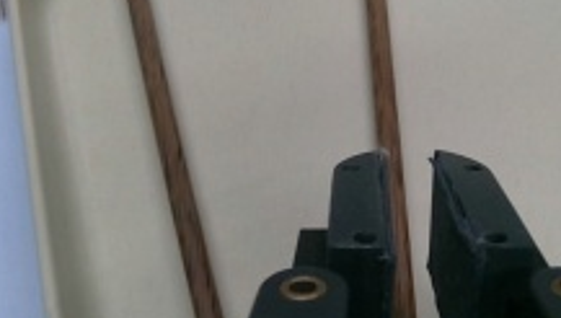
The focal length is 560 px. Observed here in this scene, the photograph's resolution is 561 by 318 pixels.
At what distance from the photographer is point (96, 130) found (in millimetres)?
163

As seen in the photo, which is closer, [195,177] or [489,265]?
[489,265]

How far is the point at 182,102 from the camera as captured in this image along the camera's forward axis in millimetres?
167

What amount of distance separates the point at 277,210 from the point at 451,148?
5.2 centimetres

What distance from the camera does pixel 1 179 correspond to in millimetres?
160

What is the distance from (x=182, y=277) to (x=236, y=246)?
15mm

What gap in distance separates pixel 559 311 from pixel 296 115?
4.35 inches

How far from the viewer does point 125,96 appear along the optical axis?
169mm

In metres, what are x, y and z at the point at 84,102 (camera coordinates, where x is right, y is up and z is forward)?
(-0.055, 0.016, 0.169)

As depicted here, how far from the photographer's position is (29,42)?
171mm

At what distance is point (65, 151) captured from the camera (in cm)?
15.8

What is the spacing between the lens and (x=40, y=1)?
187 mm

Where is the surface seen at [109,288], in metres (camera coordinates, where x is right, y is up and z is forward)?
(-0.040, -0.031, 0.139)

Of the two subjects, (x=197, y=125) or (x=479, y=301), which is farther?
(x=197, y=125)

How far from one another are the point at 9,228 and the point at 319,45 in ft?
0.330

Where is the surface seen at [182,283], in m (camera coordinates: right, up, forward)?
(-0.023, -0.030, 0.139)

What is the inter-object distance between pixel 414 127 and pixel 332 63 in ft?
0.111

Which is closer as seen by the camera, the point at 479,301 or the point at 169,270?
the point at 479,301

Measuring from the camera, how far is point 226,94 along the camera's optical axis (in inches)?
6.61

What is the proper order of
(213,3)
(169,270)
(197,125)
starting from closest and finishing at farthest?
(169,270), (197,125), (213,3)

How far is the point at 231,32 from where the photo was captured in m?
0.182

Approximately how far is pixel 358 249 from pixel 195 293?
7.0 cm

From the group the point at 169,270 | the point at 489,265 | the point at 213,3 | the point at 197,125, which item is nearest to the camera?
the point at 489,265
